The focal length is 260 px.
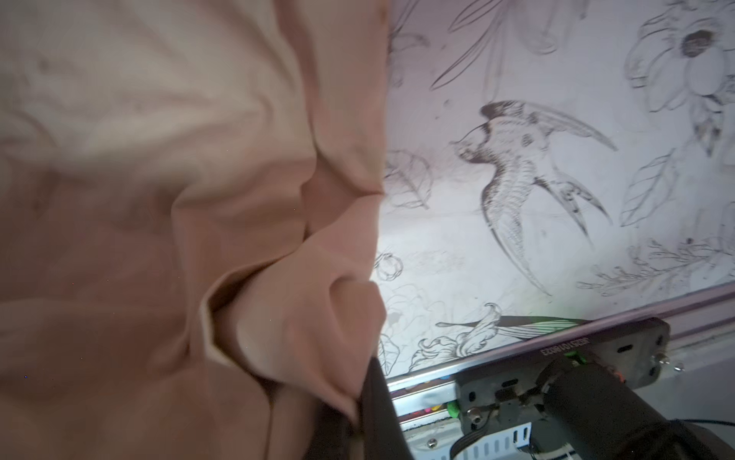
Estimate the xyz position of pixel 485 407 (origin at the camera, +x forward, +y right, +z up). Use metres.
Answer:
(0.234, 0.113, -0.153)

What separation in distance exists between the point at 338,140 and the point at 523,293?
7.31 inches

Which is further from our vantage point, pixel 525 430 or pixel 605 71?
pixel 525 430

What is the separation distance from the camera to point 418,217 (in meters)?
0.18

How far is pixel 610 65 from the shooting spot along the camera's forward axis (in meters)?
0.17

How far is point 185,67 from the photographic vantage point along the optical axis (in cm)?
13.4

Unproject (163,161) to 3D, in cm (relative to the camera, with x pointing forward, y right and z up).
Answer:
(14.7, -11.2, 3.4)

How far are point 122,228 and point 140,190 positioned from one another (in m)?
0.03

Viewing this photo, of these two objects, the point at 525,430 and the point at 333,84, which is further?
the point at 525,430

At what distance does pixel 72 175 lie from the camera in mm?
145

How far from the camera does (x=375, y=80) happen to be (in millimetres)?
149

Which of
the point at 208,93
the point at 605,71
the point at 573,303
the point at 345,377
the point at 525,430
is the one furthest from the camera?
the point at 525,430

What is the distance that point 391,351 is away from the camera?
211 millimetres

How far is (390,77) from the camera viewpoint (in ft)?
0.50

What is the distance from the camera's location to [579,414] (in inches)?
7.54

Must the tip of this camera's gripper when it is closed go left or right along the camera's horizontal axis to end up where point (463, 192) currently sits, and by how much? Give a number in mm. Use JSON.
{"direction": "right", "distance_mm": 70}

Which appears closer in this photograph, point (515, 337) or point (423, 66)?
point (423, 66)

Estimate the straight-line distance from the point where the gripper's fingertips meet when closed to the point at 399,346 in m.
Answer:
0.13

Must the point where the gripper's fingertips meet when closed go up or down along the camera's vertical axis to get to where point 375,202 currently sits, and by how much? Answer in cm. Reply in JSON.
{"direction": "up", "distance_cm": 6.5}

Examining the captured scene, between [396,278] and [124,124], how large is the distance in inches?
7.25

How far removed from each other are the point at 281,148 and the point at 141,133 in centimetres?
7.4

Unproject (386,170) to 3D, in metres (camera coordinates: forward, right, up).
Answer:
(0.166, 0.016, 0.033)

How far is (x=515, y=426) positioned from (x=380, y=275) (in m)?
0.21

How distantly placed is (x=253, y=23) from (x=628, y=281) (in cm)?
33.3

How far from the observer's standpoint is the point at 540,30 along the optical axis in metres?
0.15

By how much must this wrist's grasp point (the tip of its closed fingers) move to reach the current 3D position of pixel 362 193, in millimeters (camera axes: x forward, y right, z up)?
(73, 0, 70)

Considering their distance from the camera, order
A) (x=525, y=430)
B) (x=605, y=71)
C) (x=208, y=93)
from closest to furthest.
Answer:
(x=208, y=93), (x=605, y=71), (x=525, y=430)
